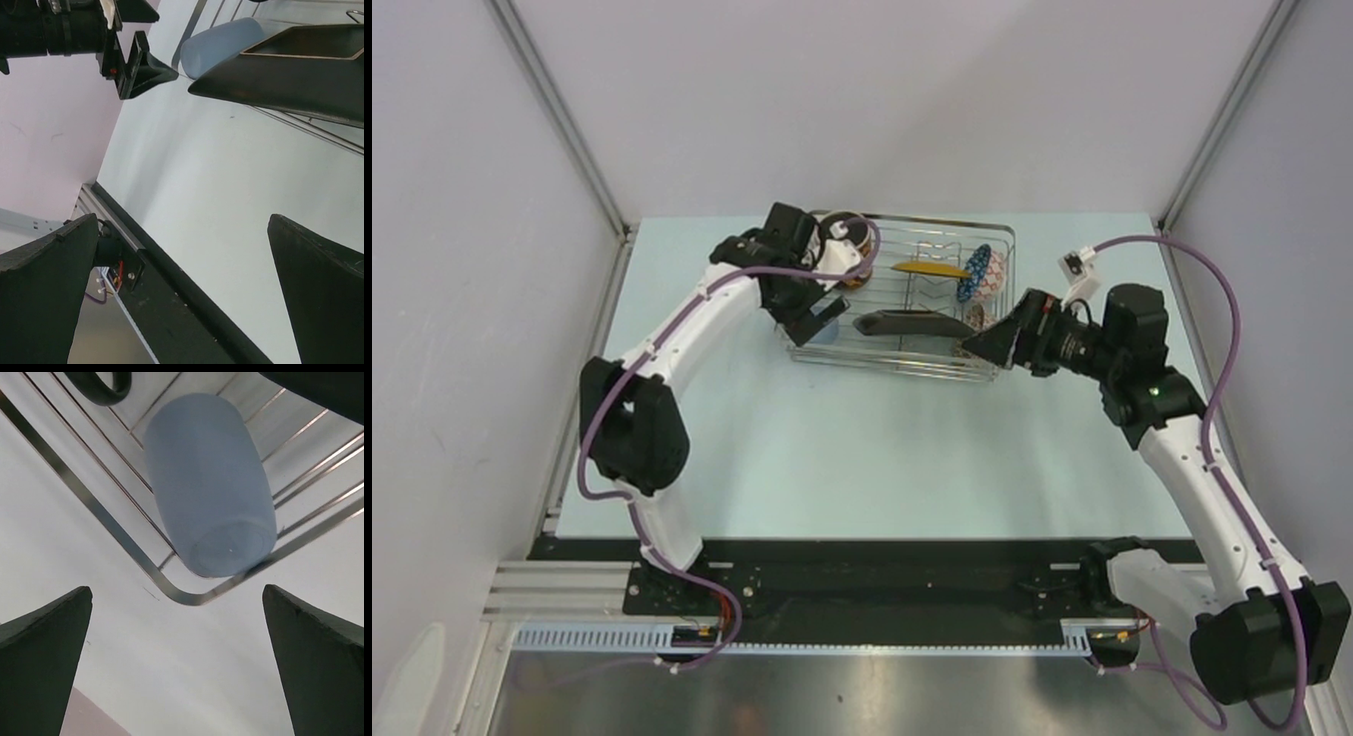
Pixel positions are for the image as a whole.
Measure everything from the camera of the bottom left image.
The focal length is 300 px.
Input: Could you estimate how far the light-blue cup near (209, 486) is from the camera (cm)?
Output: It's roughly 16 cm from the lens.
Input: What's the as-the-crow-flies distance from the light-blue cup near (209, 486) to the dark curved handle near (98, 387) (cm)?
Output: They're about 9 cm apart.
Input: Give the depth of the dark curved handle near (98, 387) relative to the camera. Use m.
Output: Looks like 0.18 m.
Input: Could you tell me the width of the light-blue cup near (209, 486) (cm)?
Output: I'd say 7 cm.
